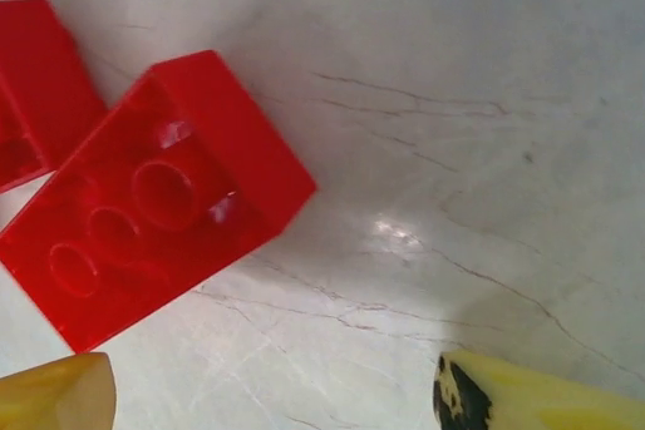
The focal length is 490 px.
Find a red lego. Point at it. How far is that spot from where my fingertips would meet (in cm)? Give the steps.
Where the fingertips would meet: pixel (273, 378), depth ≈ 9.3 cm
Red lego: pixel (186, 178), depth ≈ 7.8 cm
Ahead = object depth − fingertip depth = 7.8 − 9.3 = -1.5 cm
Right of the fingertips ≈ -1.4 cm
Down from the fingertips ≈ -3.7 cm
Distance = √(ahead² + right² + down²) = √((-1.5)² + (-1.4)² + (-3.7)²) = 4.2 cm
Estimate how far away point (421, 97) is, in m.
0.081
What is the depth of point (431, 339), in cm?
9.8
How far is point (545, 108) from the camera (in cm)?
7.4
